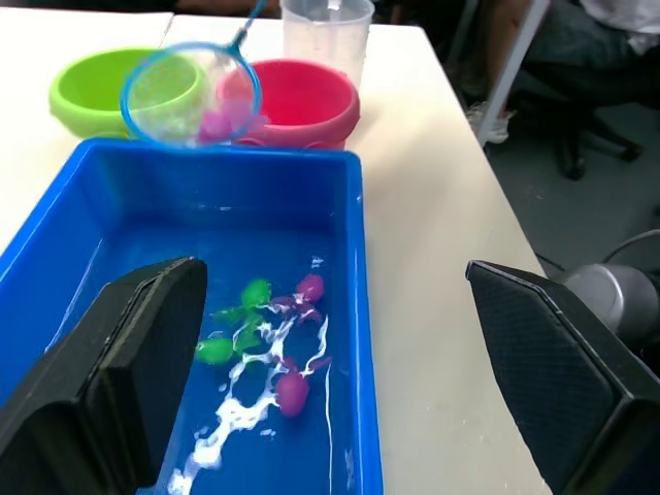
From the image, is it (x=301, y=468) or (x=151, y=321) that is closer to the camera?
(x=151, y=321)

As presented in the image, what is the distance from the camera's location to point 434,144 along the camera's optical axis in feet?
1.36

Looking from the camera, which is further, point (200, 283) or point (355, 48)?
point (355, 48)

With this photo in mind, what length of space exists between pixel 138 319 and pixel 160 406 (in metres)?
0.02

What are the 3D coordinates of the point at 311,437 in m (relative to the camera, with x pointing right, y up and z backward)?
(-0.007, -0.093, -0.202)

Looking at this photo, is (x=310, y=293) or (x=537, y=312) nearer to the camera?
(x=537, y=312)

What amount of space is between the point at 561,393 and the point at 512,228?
301 mm

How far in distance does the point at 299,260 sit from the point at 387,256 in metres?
0.07

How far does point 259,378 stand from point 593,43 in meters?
1.36

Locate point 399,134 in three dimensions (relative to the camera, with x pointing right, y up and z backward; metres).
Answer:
(0.078, 0.123, -0.424)

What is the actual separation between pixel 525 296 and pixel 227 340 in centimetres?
18.0

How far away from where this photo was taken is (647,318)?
323mm

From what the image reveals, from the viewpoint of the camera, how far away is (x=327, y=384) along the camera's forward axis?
0.717 ft

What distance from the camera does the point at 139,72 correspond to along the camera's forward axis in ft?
0.87

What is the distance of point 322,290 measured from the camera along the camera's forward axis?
25.5 centimetres

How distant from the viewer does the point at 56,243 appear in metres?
0.23

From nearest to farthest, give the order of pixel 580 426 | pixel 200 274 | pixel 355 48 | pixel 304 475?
pixel 580 426, pixel 200 274, pixel 304 475, pixel 355 48

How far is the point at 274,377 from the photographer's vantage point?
219 millimetres

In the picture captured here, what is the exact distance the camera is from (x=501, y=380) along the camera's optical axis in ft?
0.28

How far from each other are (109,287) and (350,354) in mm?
126

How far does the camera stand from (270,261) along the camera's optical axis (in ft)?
0.90

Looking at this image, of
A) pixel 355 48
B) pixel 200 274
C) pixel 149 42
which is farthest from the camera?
pixel 149 42

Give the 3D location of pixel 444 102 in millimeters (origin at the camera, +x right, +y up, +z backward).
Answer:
(141, 175, -471)
